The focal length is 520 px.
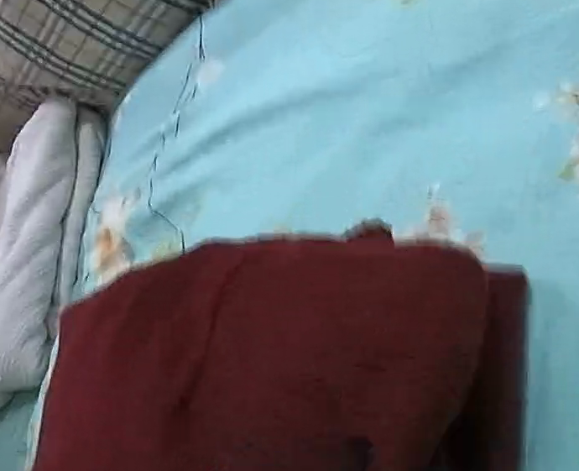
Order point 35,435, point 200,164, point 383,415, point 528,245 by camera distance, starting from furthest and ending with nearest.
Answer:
point 35,435 → point 200,164 → point 528,245 → point 383,415

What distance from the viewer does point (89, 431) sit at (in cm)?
17.0

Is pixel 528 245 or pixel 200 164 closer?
pixel 528 245

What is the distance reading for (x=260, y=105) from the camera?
0.310m

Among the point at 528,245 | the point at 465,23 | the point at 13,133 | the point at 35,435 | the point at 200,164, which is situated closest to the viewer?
the point at 528,245

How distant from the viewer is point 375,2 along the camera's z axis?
26.4cm

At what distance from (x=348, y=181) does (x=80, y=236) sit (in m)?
0.382

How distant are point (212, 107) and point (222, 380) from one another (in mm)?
259

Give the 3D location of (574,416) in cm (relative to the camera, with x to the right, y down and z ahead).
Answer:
(7.4, 4.6, 11.5)

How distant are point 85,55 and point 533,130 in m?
0.458

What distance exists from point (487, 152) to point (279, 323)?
0.334 feet

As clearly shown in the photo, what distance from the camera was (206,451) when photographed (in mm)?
132

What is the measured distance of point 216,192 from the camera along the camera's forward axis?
313 mm

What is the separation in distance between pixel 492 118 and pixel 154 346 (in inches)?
6.03

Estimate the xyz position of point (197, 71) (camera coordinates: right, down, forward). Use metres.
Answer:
(-0.079, -0.136, 0.411)

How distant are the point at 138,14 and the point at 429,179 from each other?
363mm

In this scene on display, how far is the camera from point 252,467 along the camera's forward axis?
0.119 m

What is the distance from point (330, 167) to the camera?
0.786ft

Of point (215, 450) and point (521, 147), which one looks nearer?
point (215, 450)

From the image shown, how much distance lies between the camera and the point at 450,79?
0.206 meters

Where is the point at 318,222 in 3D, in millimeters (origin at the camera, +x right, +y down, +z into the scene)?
(13, -6, 232)

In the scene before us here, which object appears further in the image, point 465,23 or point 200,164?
point 200,164

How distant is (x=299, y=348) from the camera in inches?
5.15
